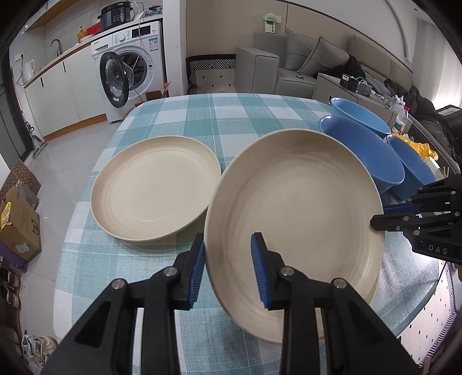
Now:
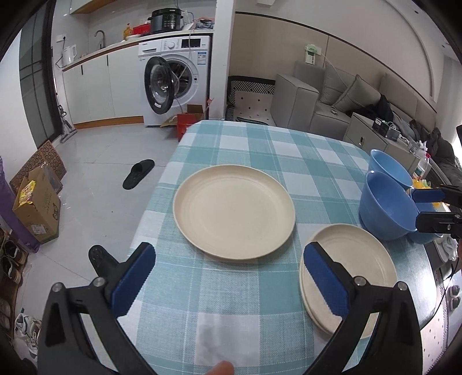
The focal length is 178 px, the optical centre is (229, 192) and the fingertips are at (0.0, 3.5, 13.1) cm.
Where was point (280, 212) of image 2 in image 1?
[206, 178]
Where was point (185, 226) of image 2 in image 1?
[104, 212]
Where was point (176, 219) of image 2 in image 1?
[93, 206]
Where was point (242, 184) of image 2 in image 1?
[166, 156]
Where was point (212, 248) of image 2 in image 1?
[127, 231]
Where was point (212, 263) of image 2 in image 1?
[128, 248]
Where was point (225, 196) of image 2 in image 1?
[147, 171]
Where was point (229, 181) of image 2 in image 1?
[154, 155]
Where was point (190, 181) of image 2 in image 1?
[111, 164]
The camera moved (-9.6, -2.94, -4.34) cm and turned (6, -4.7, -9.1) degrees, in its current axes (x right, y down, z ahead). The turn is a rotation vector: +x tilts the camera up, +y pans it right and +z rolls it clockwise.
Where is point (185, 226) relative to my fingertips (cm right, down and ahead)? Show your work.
Same point in image 1: (104, 212)
Lens distortion: too large to triangulate
Depth by eye ≈ 25.3 cm
Right of the camera ≈ -6.5 cm
Down from the camera ≈ 5.1 cm
Offset = (right, down, depth) - fingertips = (-6.5, 5.1, 25.3) - (0.0, 3.5, 13.1) = (-6.5, 1.6, 12.2) cm
Between the fingers? no
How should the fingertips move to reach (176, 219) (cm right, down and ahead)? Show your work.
Same point in image 1: (93, 206)
Lens distortion: too large to triangulate
Depth by eye ≈ 24.3 cm
Right of the camera ≈ -7.6 cm
Down from the camera ≈ 3.8 cm
Offset = (right, down, depth) - fingertips = (-7.6, 3.8, 24.3) - (0.0, 3.5, 13.1) = (-7.6, 0.3, 11.2) cm
Between the fingers? no
